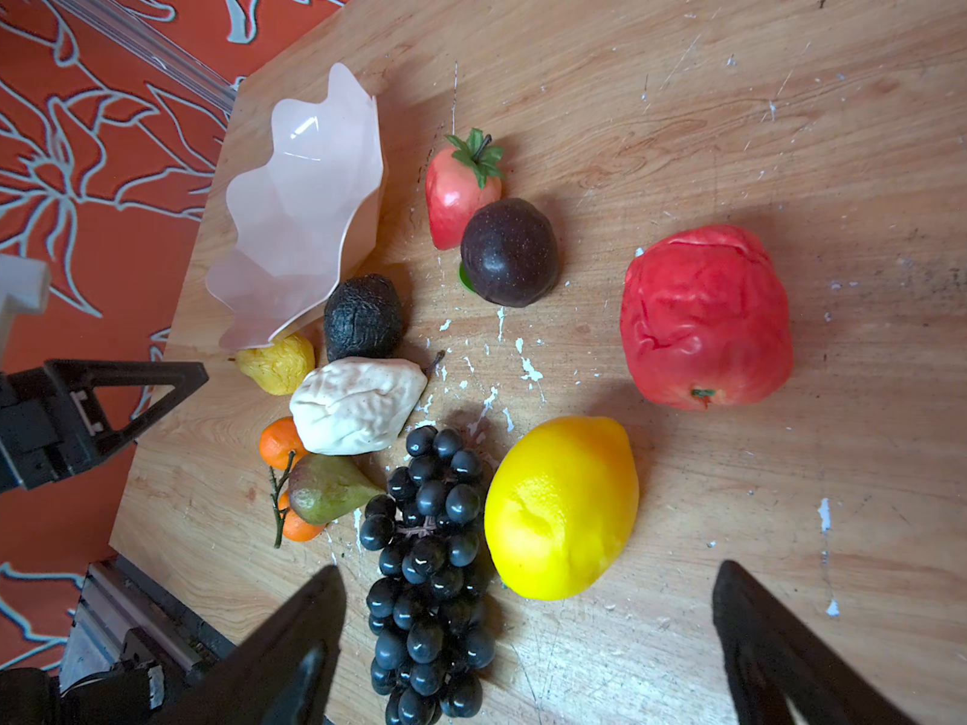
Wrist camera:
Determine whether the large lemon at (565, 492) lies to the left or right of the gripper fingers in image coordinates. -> right
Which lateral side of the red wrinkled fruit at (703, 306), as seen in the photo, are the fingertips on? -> left
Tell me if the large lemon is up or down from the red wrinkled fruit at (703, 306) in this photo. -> down
